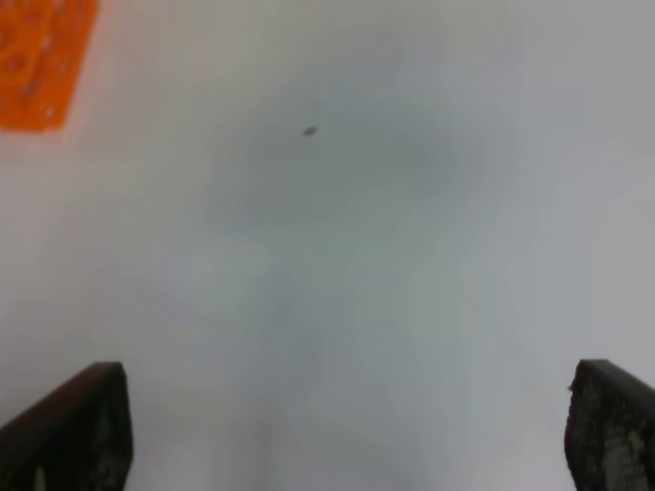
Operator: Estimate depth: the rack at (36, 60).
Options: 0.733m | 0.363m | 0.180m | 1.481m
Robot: 0.363m
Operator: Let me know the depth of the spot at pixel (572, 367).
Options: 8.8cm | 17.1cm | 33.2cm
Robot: 33.2cm
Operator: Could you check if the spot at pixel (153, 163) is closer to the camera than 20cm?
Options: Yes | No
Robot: No
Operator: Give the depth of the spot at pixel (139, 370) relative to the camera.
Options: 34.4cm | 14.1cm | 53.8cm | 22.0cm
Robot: 34.4cm
